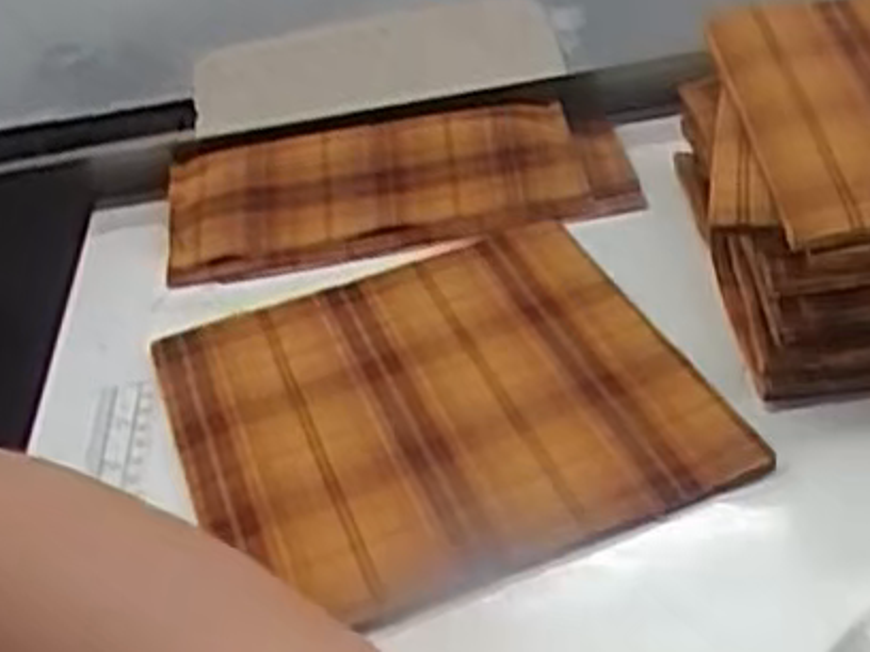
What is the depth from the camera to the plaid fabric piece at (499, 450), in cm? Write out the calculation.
Opposite edges: (199, 523), (696, 369)
True size parallel to the image plane ≈ 18.7 cm
Apparent size = sqrt((696 - 199)^2 + (523 - 369)^2) = 520 px
Focal length ≈ 1310 px
Depth = focal length * true size / apparent size = 1310 * 18.7 / 520 = 47.1 cm
